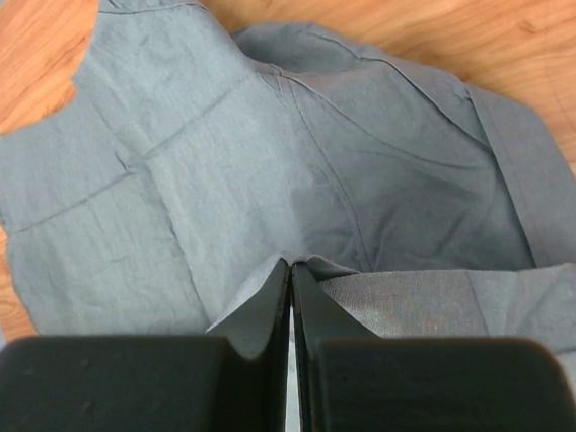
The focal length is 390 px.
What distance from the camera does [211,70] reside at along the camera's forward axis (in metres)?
0.288

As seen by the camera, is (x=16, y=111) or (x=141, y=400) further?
(x=16, y=111)

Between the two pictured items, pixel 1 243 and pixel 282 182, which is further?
pixel 1 243

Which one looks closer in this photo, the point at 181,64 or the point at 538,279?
the point at 538,279

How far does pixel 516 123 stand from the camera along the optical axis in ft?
0.688

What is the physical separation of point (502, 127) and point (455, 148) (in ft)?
0.086

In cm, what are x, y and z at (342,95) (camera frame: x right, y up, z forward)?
(3.4, 7.4, 24.3)

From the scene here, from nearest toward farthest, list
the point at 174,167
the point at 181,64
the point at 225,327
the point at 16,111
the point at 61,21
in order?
the point at 225,327 < the point at 181,64 < the point at 174,167 < the point at 61,21 < the point at 16,111

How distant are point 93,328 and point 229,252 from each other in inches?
10.58

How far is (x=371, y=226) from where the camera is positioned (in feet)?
0.839

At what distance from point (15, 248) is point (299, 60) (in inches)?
20.06

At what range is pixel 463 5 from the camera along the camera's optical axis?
0.222 m

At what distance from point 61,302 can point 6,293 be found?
0.155 metres

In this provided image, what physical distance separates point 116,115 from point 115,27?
84 mm

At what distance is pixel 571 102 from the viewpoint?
0.672ft

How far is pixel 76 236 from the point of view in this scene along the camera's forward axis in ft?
1.538

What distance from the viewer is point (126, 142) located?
38.0 cm

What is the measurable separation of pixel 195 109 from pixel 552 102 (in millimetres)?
244

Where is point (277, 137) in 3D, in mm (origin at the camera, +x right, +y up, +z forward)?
(-7, 55, 277)

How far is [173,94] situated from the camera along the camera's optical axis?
320 mm

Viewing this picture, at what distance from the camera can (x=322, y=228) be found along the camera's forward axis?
0.893 ft

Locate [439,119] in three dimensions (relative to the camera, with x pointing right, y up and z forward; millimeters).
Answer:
(88, 56, 225)

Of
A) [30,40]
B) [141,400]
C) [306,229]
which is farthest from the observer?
[30,40]
